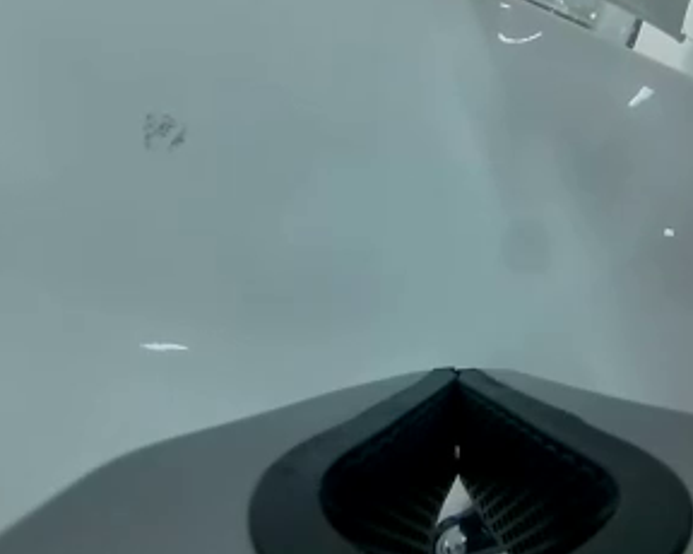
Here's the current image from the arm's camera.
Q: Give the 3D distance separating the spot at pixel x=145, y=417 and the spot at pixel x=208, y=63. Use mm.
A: 339
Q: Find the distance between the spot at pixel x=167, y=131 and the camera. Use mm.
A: 313
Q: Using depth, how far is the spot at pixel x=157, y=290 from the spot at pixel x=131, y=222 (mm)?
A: 72
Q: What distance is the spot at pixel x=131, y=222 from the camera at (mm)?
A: 353
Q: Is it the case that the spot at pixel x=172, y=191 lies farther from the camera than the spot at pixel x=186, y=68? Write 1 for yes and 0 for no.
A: 1
